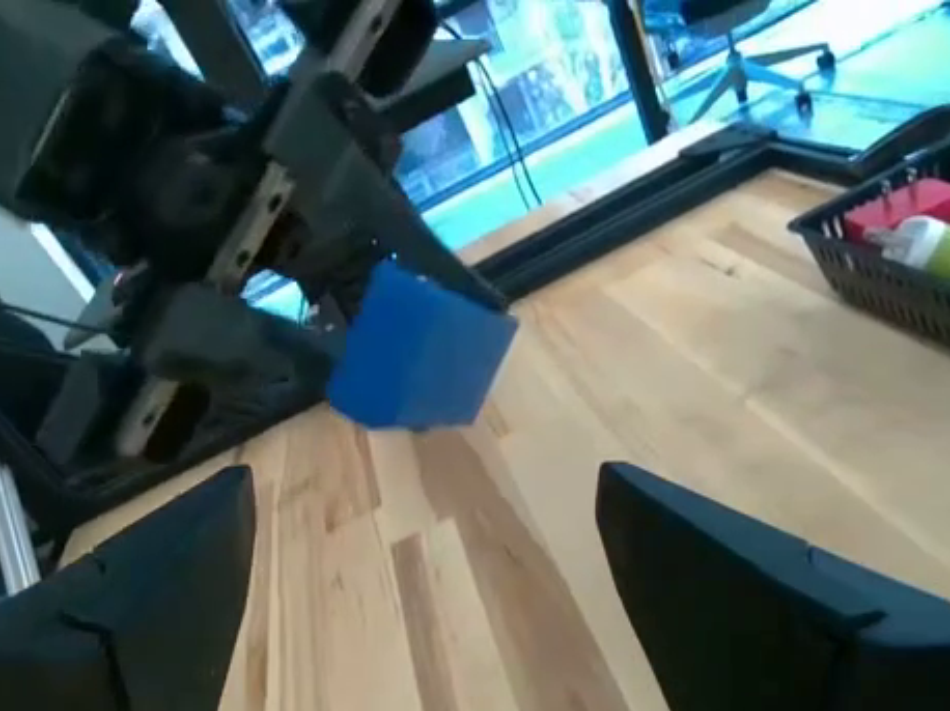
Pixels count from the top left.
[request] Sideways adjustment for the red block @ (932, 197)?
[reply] Close to 28.0 cm to the right.
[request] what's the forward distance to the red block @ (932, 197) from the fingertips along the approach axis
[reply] 26.1 cm ahead.
